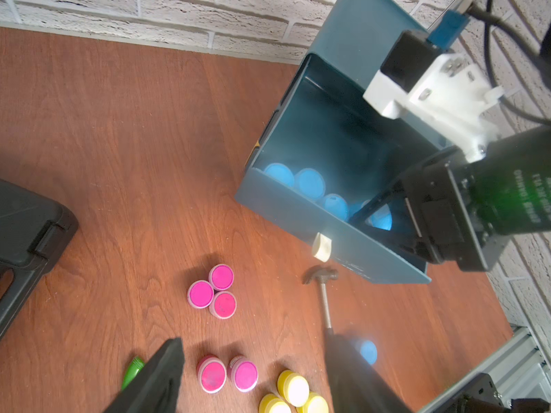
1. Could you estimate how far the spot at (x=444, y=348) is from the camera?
about 46.7 cm
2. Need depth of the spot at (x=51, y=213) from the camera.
about 22.7 cm
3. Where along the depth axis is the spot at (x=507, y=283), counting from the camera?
about 60.3 cm
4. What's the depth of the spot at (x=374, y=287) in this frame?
about 44.8 cm
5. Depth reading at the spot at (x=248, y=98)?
about 47.1 cm
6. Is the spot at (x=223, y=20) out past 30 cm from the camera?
yes
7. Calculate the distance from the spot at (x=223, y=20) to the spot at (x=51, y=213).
about 44.5 cm
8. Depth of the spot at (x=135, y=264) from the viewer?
about 29.7 cm
